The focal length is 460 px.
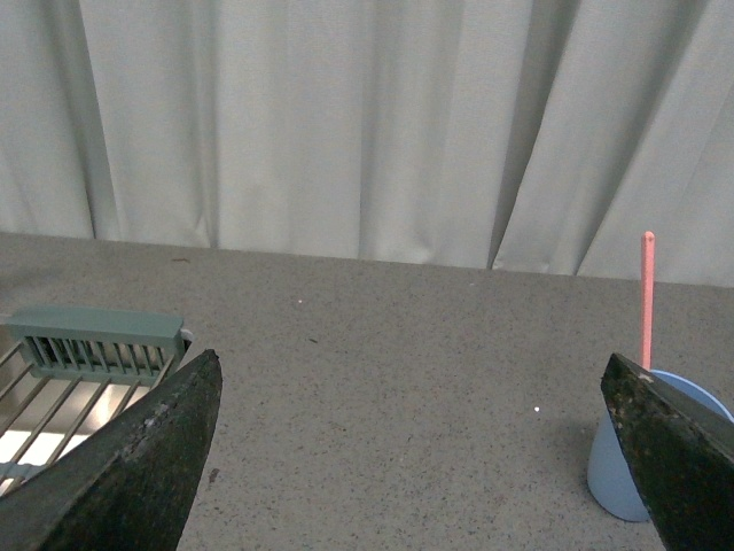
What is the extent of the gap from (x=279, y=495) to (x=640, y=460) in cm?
32.7

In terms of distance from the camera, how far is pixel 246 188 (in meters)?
0.608

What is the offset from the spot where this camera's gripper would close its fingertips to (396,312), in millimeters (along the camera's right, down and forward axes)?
(26, 18, 462)

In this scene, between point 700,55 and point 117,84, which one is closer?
point 700,55

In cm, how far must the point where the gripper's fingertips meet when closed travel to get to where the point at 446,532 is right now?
30.2

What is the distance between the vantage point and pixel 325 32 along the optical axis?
1.624ft

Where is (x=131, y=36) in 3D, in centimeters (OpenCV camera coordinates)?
(-26.5, -27.8, 51.2)

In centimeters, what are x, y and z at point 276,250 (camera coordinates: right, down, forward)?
(-12.8, -4.6, 65.9)

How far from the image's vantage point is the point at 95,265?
0.610 meters

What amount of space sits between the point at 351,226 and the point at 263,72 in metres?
0.217

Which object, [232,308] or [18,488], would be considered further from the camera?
[232,308]

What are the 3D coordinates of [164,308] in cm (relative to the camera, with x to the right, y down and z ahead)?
(-24.2, 3.0, 54.7)

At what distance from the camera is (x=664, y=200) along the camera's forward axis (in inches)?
22.85

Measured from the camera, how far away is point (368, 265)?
0.649 metres

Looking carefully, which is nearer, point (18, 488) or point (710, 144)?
point (18, 488)

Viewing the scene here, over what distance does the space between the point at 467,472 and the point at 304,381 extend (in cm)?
17.6

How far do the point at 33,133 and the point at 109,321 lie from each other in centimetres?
29.0

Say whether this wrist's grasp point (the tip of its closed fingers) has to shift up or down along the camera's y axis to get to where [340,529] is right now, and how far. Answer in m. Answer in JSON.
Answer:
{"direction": "down", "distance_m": 0.166}

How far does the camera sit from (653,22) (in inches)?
19.07

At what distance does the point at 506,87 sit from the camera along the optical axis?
512 millimetres

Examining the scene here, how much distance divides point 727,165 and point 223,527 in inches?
26.96

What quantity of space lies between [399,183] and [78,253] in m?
0.455

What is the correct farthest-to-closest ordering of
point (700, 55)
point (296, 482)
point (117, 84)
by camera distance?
1. point (117, 84)
2. point (700, 55)
3. point (296, 482)

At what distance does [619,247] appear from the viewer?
632 mm

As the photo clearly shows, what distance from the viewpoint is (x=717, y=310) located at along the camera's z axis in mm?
615

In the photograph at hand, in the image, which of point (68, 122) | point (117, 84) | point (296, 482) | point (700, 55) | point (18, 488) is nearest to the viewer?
point (18, 488)

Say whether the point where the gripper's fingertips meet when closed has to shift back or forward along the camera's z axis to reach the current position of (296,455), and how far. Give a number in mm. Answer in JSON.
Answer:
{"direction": "forward", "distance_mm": 288}
